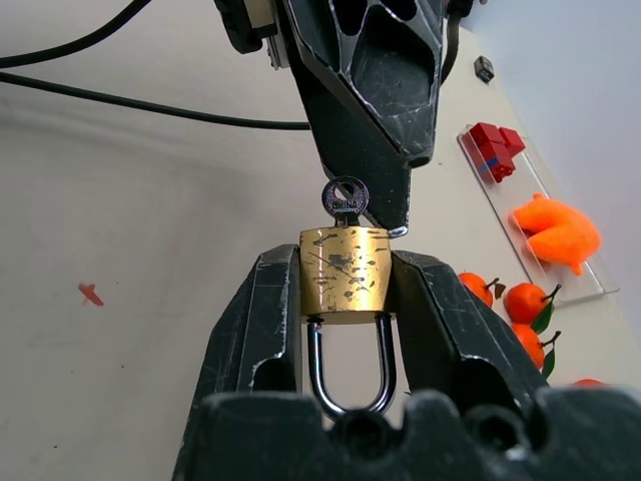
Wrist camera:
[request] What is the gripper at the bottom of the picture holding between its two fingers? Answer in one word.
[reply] Padlock
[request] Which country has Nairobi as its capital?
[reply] Kenya
[request] From where the camera stands, is the brass padlock near column 345, row 273 or point column 95, row 306 closer?
[reply] the brass padlock near column 345, row 273
[request] Which is nearer to us in this shot, point column 64, row 271 or point column 419, row 269?
[reply] point column 419, row 269
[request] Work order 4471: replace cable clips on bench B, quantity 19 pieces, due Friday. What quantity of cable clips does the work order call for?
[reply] 19 pieces
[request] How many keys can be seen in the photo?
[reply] There is one key in the photo.
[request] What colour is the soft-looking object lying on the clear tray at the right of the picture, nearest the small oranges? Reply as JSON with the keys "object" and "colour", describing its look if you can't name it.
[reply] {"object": "smooth, rounded toy-like object", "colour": "orange"}
[request] What is the distance between the camera and the key near column 345, row 200?
[reply] approximately 10.6 centimetres
